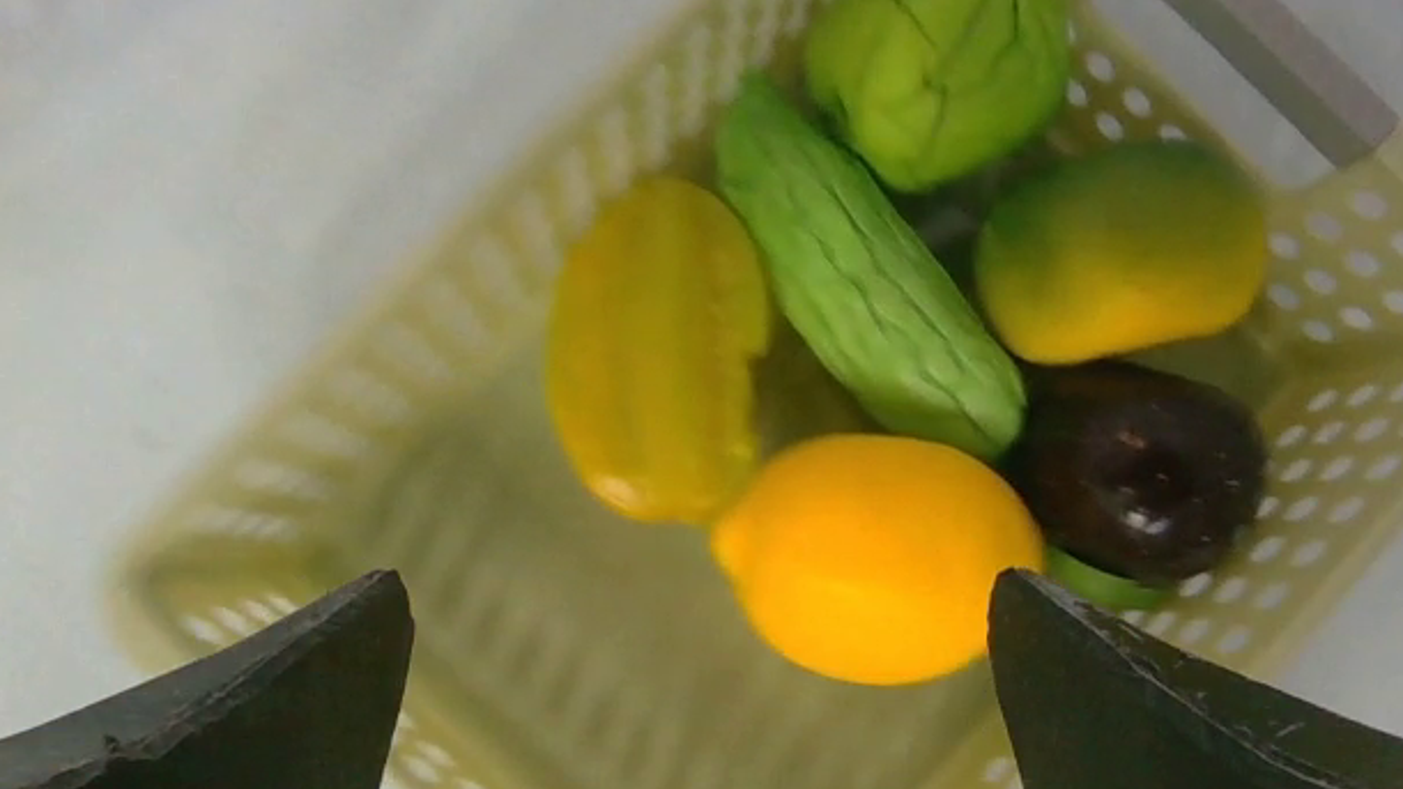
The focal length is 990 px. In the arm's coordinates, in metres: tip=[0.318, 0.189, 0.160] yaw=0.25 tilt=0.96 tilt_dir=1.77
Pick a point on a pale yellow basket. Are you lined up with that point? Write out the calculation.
Pale yellow basket: at (1374, 263)
Going straight down, the gripper lands at: (666, 567)
Gap right in the image ≈ 0.187 m
Gap up in the image ≈ 0.080 m
Image right, in the arm's axes = (cos(yaw), sin(yaw)) = (cos(0.25), sin(0.25)) = (0.969, 0.247)
Image up, in the arm's axes = (-sin(yaw), cos(yaw)) = (-0.247, 0.969)
Move = gap right · image right + gap up · image up = 0.187 · (0.969, 0.247) + 0.080 · (-0.247, 0.969) = (0.161, 0.124) m
New position = tip + move = (0.318, 0.189) + (0.161, 0.124) = (0.479, 0.313) m
Distance to move = √(0.161² + 0.124²) = 0.203 m
Lined up (within 0.02 m)? 0.203 ≥ 0.02, so no
